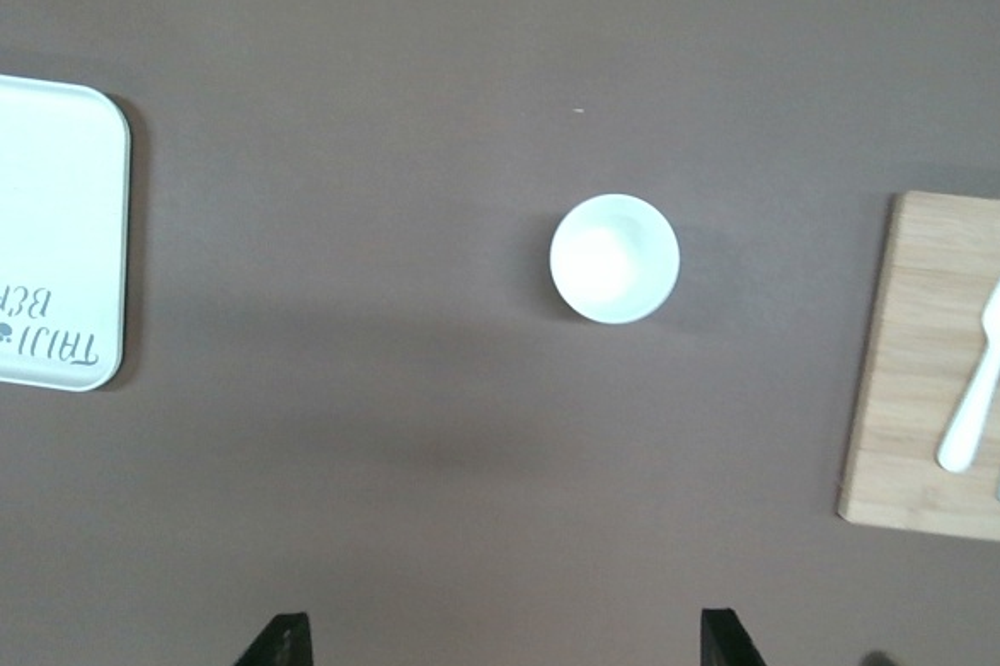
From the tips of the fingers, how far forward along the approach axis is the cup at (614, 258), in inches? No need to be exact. 12 in
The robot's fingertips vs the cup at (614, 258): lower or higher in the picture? lower
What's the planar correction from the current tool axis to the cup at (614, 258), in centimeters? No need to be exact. 6 cm to the right and 11 cm up
